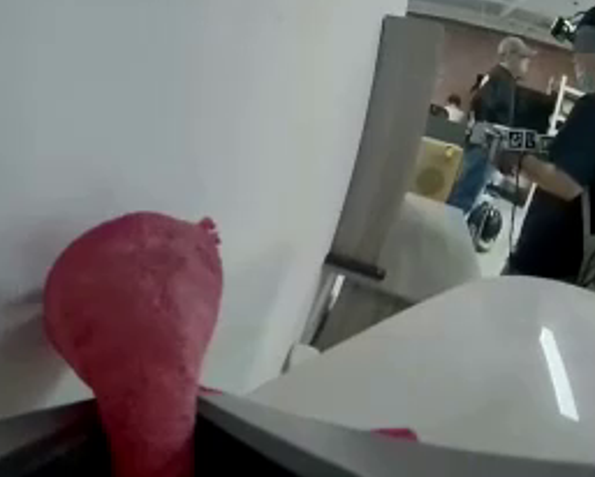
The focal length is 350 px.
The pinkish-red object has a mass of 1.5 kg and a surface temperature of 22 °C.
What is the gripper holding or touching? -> Possibly the soft-looking pinkish-red object; contact is unclear.
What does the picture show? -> A close view of a rounded pinkish-red object and white surfaces, with people standing in a workspace in the background.
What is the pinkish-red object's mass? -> The pinkish-red object's mass is 1.5 kg.
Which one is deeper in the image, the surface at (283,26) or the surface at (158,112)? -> The surface at (283,26) is more distant.
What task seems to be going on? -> Unclear; perhaps handling the pinkish-red object.
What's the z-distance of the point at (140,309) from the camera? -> Maybe 8.3 cm.
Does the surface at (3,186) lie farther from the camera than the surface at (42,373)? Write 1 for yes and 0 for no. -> 0
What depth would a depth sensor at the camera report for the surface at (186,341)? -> Depth: 8.6 cm.
